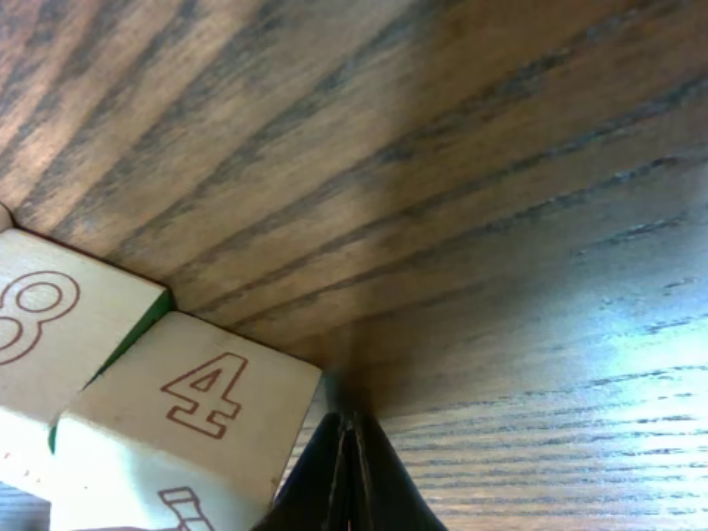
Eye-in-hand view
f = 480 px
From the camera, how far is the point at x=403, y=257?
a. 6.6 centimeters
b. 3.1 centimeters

a. 6.6 centimeters

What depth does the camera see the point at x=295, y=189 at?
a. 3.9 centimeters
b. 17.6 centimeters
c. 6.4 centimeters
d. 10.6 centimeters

c. 6.4 centimeters

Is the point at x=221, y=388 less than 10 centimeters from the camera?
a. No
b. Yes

b. Yes

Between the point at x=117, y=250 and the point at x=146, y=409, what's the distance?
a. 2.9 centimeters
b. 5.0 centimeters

a. 2.9 centimeters

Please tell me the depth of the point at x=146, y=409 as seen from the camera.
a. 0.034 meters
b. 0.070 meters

b. 0.070 meters

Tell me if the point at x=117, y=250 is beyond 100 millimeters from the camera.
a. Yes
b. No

b. No

